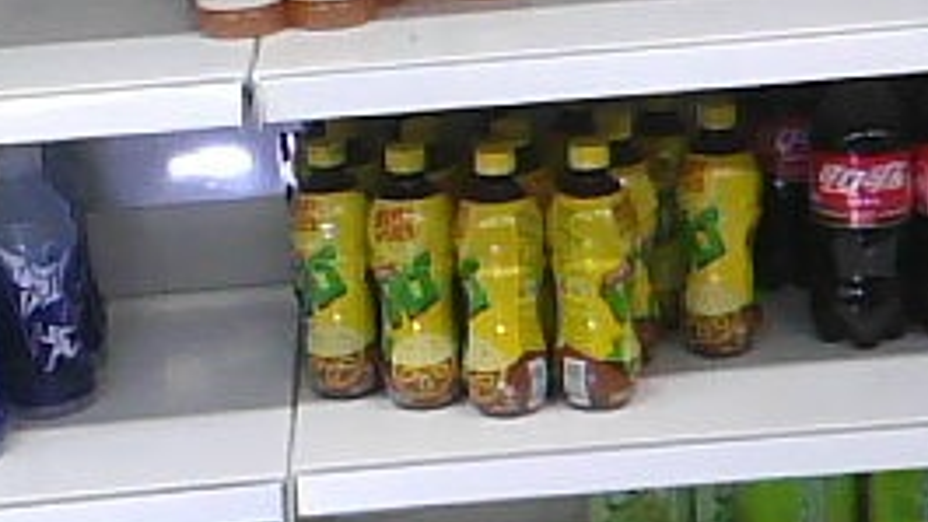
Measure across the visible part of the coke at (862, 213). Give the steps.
Physical size: about 7.8 cm
Opposite edges: (810, 213), (912, 213)
Size in pixels = 912 - 810 = 102 px
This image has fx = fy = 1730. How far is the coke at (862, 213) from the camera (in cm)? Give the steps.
Distance from the camera = focal length * physical size / size in pixels = 1730 * 7.8 / 102 = 132.3 cm
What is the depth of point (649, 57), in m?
1.144
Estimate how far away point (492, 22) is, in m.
1.233
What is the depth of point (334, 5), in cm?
123.8
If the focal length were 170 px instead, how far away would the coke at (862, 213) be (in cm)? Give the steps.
Distance from the camera = focal length * physical size / size in pixels = 170 * 7.8 / 102 = 13.0 cm
